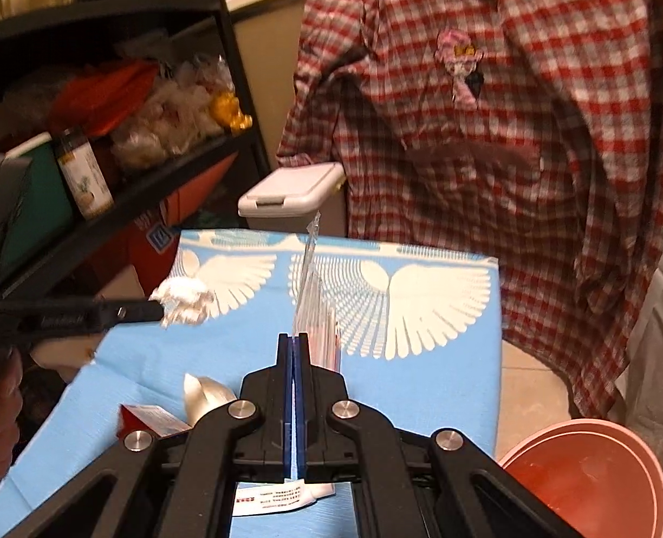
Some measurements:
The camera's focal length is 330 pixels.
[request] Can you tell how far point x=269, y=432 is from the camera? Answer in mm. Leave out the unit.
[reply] 74
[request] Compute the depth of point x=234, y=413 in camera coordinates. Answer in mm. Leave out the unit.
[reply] 75
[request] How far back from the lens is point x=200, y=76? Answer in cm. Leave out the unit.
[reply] 72.6
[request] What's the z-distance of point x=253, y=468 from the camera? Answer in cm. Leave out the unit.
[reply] 6.5
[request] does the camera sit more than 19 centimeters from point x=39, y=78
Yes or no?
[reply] yes
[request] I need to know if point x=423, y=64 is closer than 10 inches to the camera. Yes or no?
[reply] no
